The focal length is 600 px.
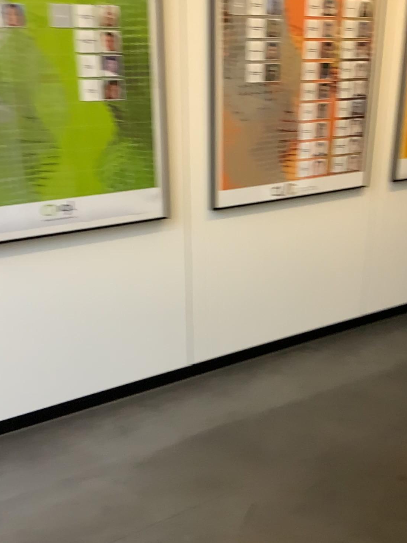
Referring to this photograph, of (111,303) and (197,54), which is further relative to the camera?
(111,303)

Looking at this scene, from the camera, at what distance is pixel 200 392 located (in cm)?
282

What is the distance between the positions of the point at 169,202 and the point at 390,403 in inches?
53.2

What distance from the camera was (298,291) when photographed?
3094 millimetres

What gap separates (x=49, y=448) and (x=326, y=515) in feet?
3.69

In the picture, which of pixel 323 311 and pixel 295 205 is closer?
pixel 295 205

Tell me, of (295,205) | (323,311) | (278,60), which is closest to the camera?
(278,60)

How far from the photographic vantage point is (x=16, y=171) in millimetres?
2191

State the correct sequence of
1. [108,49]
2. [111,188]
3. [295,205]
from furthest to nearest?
[295,205]
[111,188]
[108,49]

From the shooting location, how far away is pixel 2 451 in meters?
2.43

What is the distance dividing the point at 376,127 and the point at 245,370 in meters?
1.40

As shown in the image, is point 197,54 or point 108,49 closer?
point 108,49

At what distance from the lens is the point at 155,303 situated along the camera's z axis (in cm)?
270

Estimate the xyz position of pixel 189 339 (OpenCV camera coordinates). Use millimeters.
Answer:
(-67, 326, 2856)

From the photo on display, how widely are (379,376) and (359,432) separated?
491mm

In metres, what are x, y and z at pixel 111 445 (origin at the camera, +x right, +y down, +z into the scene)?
(-0.38, 0.71, 2.46)

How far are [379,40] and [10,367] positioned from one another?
2245 millimetres

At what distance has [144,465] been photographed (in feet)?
7.68

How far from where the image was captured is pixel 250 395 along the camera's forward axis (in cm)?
281

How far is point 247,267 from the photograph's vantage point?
9.47 ft

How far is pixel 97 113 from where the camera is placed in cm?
227

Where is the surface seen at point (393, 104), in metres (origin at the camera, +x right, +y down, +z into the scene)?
(0.96, -0.84, 2.97)

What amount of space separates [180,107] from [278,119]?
1.59ft
